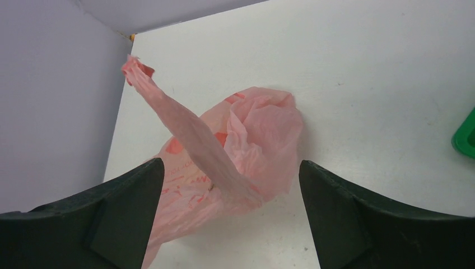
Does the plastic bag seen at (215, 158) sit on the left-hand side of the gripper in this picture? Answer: yes
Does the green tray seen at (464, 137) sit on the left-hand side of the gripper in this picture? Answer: no
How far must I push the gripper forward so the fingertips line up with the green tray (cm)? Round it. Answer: 9
